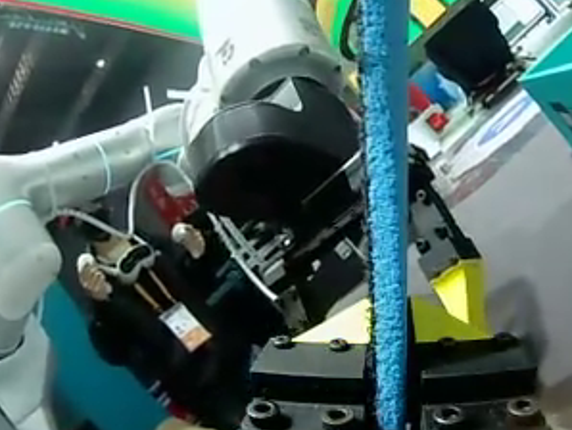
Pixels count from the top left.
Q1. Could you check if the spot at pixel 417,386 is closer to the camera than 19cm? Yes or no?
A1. yes

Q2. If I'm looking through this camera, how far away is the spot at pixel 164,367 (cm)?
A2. Somewhere near 139.5cm.

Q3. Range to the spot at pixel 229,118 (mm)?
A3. Roughly 199mm from the viewpoint.

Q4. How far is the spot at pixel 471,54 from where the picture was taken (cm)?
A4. That's 552.9cm.

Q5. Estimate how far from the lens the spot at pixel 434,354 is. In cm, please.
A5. Around 8.0cm.

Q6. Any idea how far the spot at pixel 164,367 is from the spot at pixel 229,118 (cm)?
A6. Estimated: 141.5cm.

